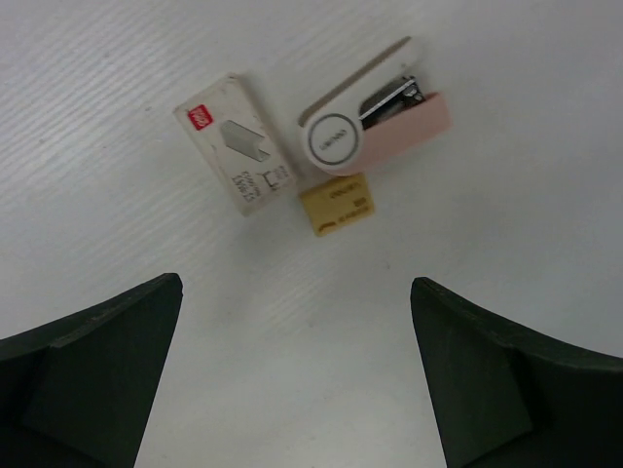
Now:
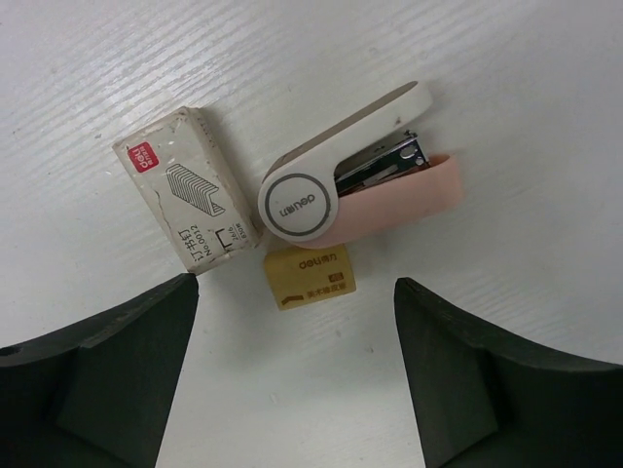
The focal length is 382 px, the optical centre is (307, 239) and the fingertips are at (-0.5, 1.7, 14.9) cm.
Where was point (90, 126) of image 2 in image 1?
[140, 100]
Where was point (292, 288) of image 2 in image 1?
[326, 216]
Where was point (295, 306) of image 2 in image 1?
[330, 231]
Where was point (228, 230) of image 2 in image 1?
[273, 172]
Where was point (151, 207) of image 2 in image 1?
[208, 160]
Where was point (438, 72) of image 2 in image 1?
[419, 30]
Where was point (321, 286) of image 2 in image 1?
[348, 211]
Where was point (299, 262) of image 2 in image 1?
[330, 193]
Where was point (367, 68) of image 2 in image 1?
[366, 32]
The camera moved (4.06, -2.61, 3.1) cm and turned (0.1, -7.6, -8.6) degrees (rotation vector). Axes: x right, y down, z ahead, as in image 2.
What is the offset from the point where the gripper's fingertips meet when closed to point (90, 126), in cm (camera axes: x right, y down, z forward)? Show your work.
Same point in image 1: (140, 100)
Lens distortion: small
Corrected for the turn = (140, 100) rotated by (-0.1, 7.6, 8.6) degrees = (218, 88)
Shift in x = 218 − 90 = 128 px
Pixels from centre = 218 − 307 = -89 px
Depth = (focal length × move right − pixels from centre × move ahead) / shift = (382 × 4.06 − (-89) × 3.1) / 128 = (1550.92 − (-275.9)) / 128 = 1826.82 / 128 = 14.3 cm
Right of the camera ≈ -8.3 cm
Down from the camera ≈ -4.3 cm
From the fingertips = (right, down, depth) − fingertips = (-8.3, -4.3, 14.3) − (-0.5, 1.7, 14.9) = (-7.8, -6.0, -0.6) cm
Between the fingers? no
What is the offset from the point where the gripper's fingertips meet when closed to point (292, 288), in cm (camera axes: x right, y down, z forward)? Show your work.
Same point in image 1: (326, 216)
Lens distortion: small
Corrected for the turn = (326, 216) rotated by (-0.1, 7.6, 8.6) degrees = (380, 223)
Shift in x = 380 − 292 = 88 px
Pixels from centre = 380 − 307 = 73 px
Depth = (focal length × move right − pixels from centre × move ahead) / shift = (382 × 4.06 − 73 × 3.1) / 88 = (1550.92 − 226.3) / 88 = 1324.62 / 88 = 15.1 cm
Right of the camera = (x − centre x) × depth / focal length = (292 − 307) × 15.1 / 382 = -0.6 cm
Down from the camera = (y − centre y) × depth / focal length = (288 − 239) × 15.1 / 382 = 1.9 cm
From the fingertips = (right, down, depth) − fingertips = (-0.6, 1.9, 15.1) − (-0.5, 1.7, 14.9) = (-0.1, 0.2, 0.2) cm
Between the fingers? yes
